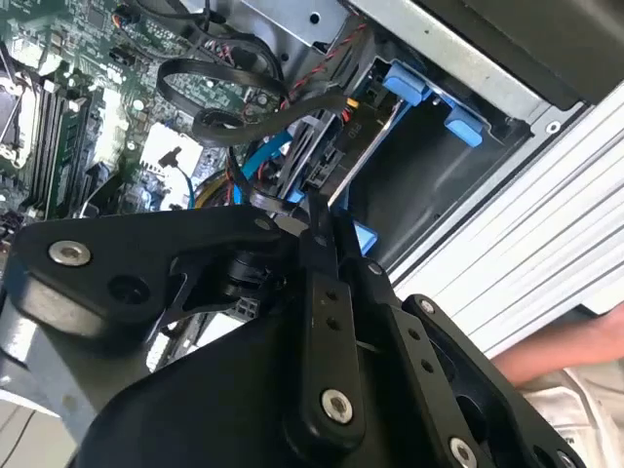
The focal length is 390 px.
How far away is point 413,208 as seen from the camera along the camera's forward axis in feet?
0.708

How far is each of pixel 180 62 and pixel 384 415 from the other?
273 millimetres

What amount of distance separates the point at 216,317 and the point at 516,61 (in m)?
0.204

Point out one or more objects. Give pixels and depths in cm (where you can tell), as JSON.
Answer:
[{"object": "loose black cables", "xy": [229, 121]}, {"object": "disk", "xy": [372, 146], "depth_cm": 17.7}]

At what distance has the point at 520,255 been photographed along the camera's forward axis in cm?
38.1

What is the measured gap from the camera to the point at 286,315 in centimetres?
9.3

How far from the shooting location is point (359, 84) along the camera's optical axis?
0.156 metres

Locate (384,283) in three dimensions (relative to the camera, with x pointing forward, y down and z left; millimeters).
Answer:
(121, 16, -23)

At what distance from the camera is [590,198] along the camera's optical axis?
33.4cm

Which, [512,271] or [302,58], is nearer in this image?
[302,58]

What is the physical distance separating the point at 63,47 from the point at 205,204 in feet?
0.542

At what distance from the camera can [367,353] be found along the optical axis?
0.301ft

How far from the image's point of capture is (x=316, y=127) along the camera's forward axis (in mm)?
204

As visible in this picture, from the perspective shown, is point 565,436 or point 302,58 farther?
point 565,436

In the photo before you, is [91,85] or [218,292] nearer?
[218,292]

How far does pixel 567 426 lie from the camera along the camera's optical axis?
23.16 inches

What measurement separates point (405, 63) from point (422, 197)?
0.082 m

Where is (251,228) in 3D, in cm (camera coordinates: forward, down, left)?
(10.8, -0.1, 1.7)
